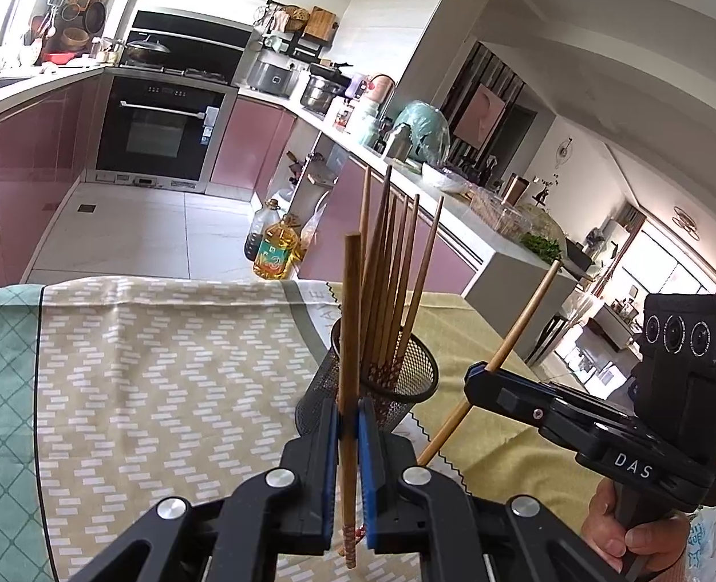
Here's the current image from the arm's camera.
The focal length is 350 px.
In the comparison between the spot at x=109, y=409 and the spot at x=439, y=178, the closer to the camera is the spot at x=109, y=409.
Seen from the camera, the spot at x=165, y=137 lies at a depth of 184cm.
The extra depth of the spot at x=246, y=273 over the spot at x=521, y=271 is 83cm.
